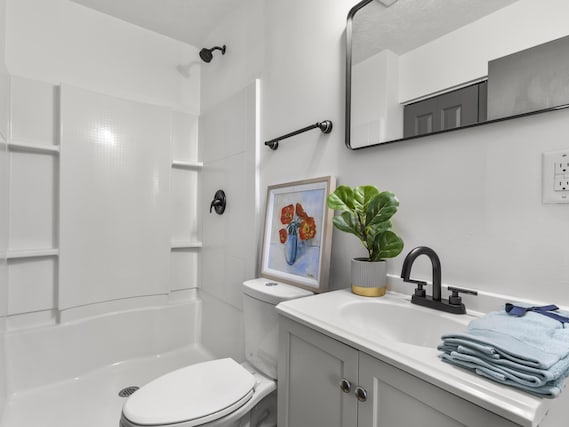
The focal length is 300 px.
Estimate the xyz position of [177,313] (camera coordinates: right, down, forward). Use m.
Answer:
(-0.79, 0.74, 2.21)

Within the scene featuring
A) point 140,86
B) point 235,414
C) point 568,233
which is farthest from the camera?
point 140,86

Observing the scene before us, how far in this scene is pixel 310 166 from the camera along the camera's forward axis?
55.7 inches

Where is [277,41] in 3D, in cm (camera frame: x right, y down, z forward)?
(-4, -93, 161)

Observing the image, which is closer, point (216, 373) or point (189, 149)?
point (216, 373)

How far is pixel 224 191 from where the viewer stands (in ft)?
6.61

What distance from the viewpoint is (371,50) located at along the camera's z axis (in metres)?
1.13

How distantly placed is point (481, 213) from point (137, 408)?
1.26m

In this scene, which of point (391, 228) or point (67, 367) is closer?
point (391, 228)

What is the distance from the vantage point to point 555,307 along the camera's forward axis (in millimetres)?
685

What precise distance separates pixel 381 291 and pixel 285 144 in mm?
890

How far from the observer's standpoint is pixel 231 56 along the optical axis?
200 cm

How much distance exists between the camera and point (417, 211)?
3.30 feet

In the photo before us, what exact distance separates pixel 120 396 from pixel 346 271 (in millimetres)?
1557

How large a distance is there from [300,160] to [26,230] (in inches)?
63.9

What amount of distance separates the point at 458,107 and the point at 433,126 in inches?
3.3

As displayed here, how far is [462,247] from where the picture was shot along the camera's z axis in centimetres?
89

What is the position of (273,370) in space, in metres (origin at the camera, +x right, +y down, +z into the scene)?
(-0.04, 0.65, 1.24)

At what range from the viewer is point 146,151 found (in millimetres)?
2086

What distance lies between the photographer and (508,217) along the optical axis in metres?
0.80

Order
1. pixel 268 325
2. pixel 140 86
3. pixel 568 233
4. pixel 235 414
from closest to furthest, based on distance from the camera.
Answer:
pixel 568 233
pixel 235 414
pixel 268 325
pixel 140 86

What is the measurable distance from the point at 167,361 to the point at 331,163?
1777 millimetres

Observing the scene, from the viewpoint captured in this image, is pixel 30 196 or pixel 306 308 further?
pixel 30 196
